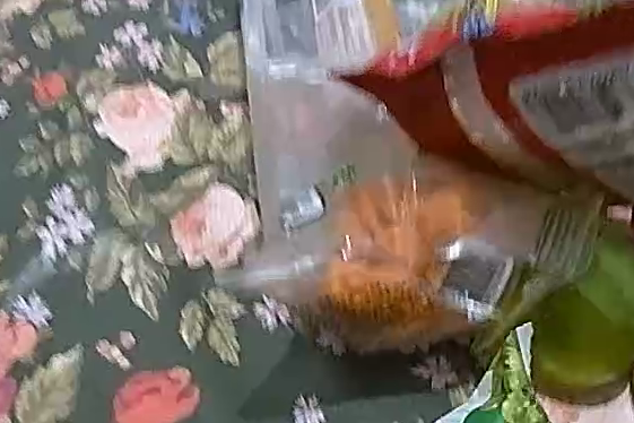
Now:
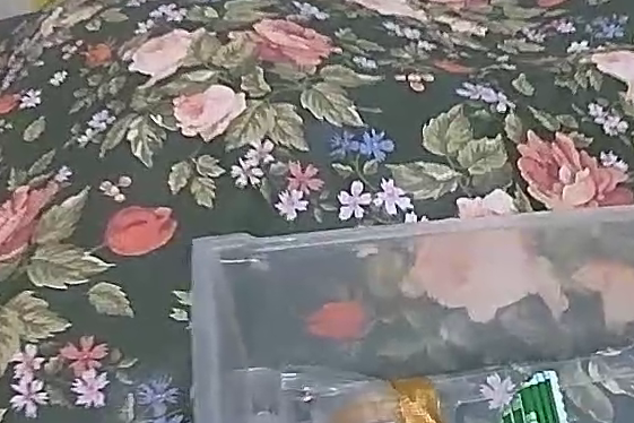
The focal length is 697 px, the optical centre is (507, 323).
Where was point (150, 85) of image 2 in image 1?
out of view
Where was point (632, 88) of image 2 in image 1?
out of view
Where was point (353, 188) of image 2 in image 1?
out of view
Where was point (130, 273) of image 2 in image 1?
out of view
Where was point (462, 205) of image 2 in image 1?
out of view
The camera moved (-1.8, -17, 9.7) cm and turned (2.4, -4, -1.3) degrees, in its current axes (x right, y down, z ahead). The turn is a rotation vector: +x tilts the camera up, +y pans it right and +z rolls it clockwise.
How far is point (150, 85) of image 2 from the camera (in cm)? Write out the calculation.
Same point in image 1: out of view, so can't triangulate
Depth ≈ 29.1 cm
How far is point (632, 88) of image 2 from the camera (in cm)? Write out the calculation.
Same point in image 1: out of view, so can't triangulate
Depth ≈ 38.7 cm
